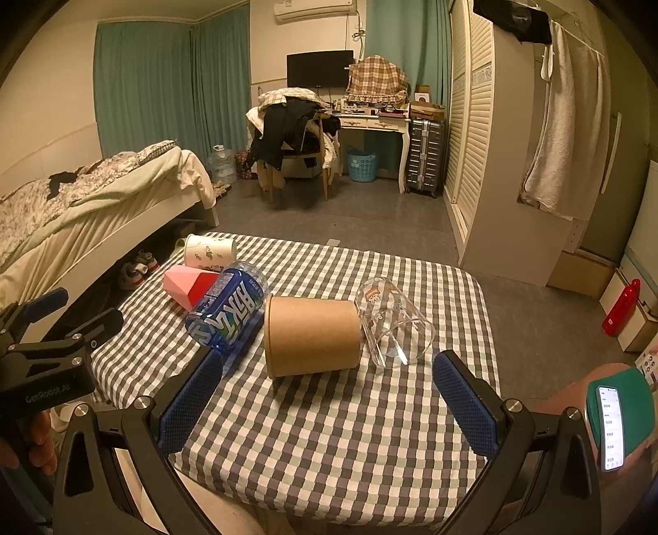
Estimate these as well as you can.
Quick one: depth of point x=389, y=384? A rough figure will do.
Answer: 25 cm
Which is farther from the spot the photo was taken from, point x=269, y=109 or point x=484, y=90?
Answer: Point x=269, y=109
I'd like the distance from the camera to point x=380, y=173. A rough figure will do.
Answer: 251 cm
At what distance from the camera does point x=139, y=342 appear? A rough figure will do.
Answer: 28 cm
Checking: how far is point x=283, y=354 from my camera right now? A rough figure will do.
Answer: 22 cm
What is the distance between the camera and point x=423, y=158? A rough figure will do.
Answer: 196 cm
